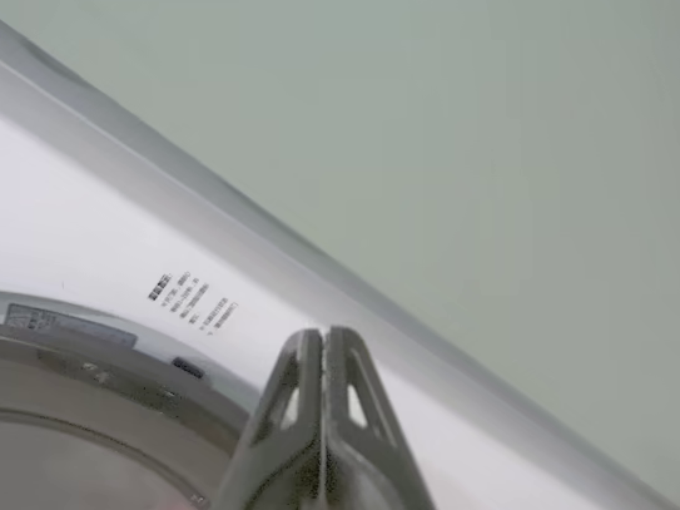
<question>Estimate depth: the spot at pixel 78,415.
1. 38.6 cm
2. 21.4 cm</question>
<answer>1</answer>
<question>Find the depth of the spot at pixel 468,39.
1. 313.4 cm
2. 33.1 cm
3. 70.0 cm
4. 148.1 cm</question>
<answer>2</answer>
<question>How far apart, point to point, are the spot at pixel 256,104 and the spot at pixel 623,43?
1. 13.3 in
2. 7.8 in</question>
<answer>2</answer>
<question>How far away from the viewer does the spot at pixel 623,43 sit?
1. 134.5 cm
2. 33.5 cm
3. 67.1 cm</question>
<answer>2</answer>
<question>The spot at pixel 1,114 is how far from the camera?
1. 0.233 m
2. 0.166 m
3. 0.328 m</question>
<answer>3</answer>
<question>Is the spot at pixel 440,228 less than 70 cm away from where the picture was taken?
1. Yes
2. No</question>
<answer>1</answer>
